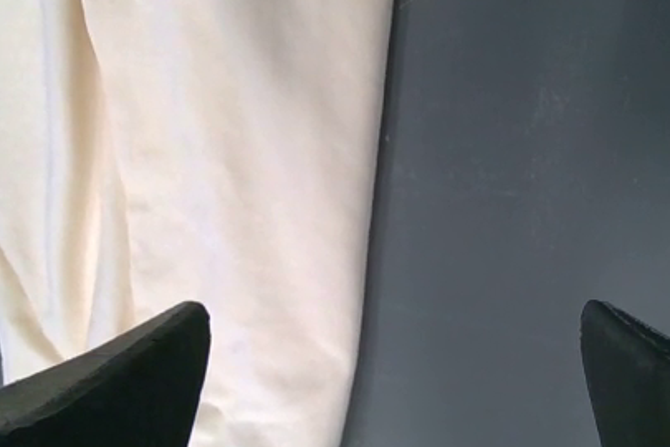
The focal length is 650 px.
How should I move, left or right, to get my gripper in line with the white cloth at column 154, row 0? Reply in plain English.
Going by the photo, left.

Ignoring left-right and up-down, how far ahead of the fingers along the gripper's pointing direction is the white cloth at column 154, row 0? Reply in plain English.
I'd say 11.6cm.

